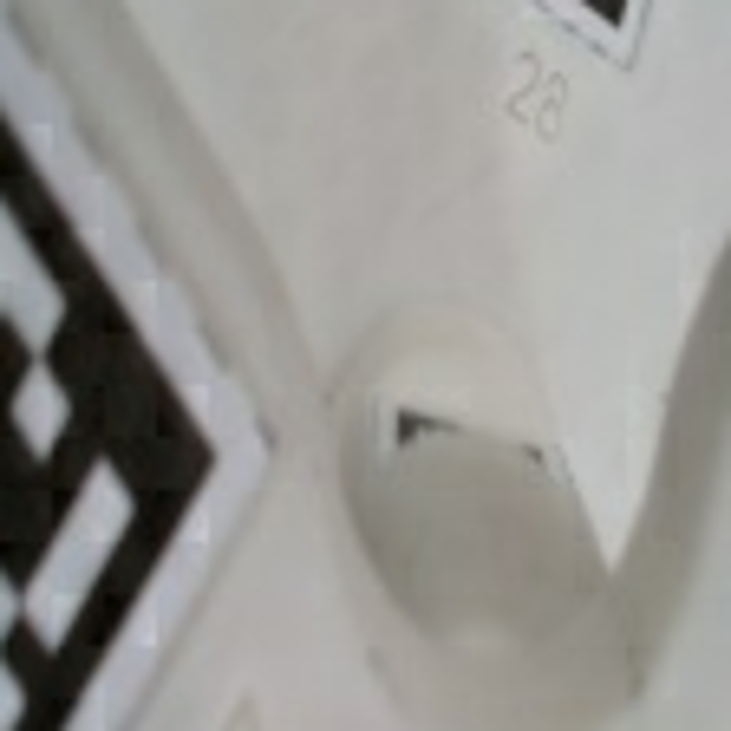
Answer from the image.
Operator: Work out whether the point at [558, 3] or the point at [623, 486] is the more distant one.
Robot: the point at [558, 3]
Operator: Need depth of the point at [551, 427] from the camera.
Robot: roughly 0.140 metres
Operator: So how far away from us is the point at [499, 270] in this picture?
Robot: roughly 0.159 metres
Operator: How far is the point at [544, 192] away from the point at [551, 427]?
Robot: roughly 0.034 metres
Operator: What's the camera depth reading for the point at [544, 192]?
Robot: roughly 0.167 metres
